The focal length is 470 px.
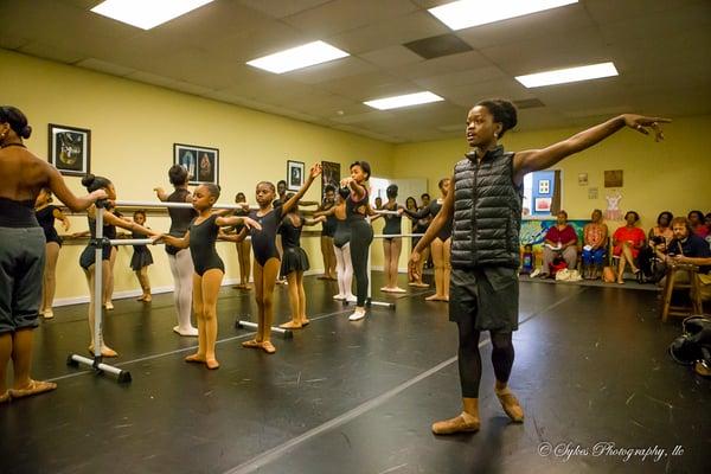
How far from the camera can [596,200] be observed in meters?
8.98

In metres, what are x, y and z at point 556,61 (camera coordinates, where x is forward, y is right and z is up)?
(5.41, 2.32, 2.04)

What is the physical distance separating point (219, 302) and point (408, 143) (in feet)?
22.8

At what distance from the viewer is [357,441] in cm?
198

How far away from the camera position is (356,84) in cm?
637

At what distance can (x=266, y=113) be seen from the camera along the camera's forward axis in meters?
7.89

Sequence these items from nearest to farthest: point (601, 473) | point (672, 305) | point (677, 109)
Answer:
1. point (601, 473)
2. point (672, 305)
3. point (677, 109)

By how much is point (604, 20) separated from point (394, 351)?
11.7 feet

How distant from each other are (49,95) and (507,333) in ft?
18.3

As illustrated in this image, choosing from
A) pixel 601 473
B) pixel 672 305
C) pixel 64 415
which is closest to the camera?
pixel 601 473

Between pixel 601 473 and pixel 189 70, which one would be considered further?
pixel 189 70

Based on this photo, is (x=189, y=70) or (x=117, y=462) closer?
(x=117, y=462)

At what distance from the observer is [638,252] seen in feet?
26.2

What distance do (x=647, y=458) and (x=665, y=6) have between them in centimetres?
383

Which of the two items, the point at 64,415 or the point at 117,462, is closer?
the point at 117,462

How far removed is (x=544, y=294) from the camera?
6.35m

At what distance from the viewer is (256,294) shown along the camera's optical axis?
340 cm

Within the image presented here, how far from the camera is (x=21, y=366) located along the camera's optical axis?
2449 millimetres

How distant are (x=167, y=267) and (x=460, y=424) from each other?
5347mm

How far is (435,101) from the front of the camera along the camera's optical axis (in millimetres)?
7277

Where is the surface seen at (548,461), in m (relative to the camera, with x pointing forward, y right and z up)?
(1.82, 0.75, -0.87)

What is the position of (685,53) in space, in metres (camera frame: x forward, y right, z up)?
(5.10, 3.60, 2.00)

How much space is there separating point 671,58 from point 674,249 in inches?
87.2
